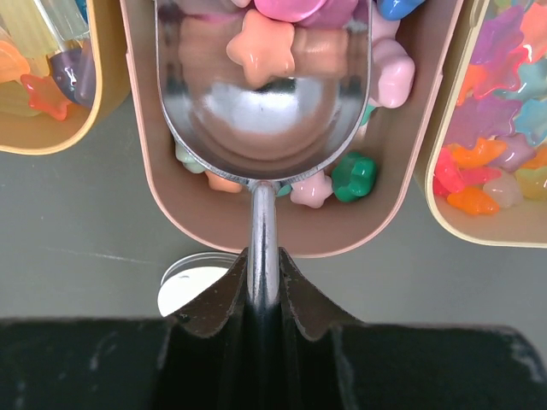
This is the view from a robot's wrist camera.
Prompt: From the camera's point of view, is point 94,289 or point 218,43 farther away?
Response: Given point 218,43 and point 94,289, the farther one from the lens is point 94,289.

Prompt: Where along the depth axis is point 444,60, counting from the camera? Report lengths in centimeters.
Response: The camera sees point 444,60 at a depth of 11.3 cm.

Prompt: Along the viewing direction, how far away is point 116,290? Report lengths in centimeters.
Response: Point 116,290 sits 23.7 cm from the camera.

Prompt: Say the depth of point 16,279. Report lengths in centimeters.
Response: The camera's distance to point 16,279 comes out to 23.6 cm.

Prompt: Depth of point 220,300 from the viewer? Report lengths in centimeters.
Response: Seen from the camera, point 220,300 lies at a depth of 8.9 cm.

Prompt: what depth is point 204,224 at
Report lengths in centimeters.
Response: Point 204,224 sits 14.8 cm from the camera.

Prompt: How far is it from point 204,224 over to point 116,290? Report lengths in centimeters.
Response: From point 204,224 to point 116,290 it is 13.2 cm.

